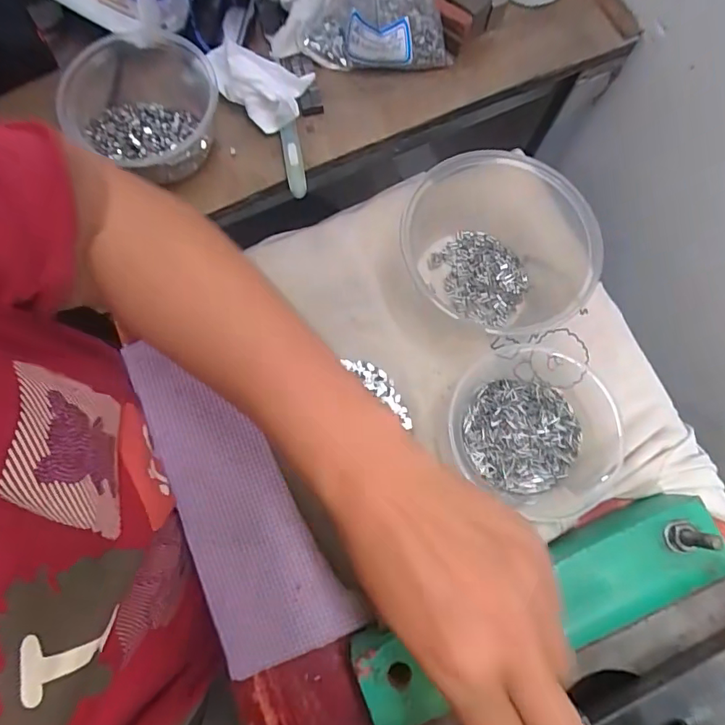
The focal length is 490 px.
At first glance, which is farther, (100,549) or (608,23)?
(608,23)

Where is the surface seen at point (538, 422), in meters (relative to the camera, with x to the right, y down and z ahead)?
(0.135, 0.046, 0.374)

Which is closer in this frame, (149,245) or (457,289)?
(149,245)

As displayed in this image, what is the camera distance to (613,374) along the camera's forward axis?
40.5 cm

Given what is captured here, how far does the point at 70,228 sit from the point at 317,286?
227 millimetres

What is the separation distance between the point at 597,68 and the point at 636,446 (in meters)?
0.34

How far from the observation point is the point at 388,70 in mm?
413

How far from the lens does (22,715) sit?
202mm

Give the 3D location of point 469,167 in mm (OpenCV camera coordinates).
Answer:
(80, -145, 363)

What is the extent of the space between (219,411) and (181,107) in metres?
0.26

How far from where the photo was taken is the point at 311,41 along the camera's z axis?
0.40m

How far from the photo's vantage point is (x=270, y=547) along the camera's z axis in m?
0.36

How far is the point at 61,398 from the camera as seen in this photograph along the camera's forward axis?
24.9 centimetres

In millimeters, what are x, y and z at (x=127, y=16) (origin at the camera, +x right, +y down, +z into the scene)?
(-179, -263, 367)

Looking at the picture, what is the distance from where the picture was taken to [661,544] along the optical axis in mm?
325

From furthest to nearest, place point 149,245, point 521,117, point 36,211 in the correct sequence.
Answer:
point 521,117 → point 149,245 → point 36,211

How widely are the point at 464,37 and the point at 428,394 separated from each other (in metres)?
0.31

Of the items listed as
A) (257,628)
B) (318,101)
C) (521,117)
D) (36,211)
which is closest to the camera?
(36,211)

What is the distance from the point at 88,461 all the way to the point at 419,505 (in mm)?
180

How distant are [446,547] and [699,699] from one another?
21.4 cm

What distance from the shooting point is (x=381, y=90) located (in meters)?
0.43

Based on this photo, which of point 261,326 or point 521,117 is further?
point 521,117

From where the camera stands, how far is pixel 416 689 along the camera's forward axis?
0.30 metres
